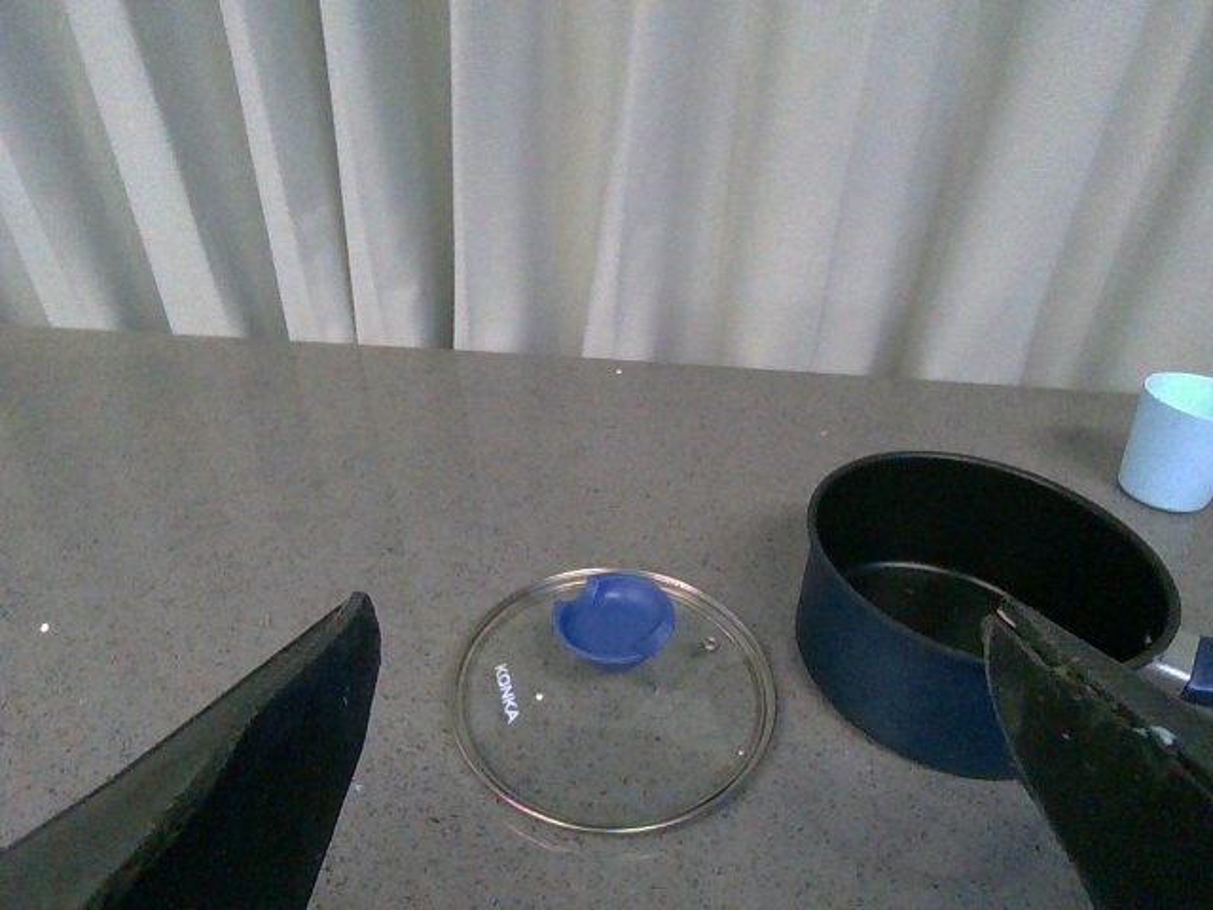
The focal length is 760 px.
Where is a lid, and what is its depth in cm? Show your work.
Location: (611, 704)
Edge pixels: (453, 702), (776, 702)
Apparent span = 776 - 453 = 323 px
Actual span ≈ 16.5 cm
Depth = focal length * actual span / apparent span = 760 * 16.5 / 323 = 38.8 cm
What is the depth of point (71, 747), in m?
0.361
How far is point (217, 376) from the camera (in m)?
0.719
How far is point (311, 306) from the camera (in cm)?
73.1
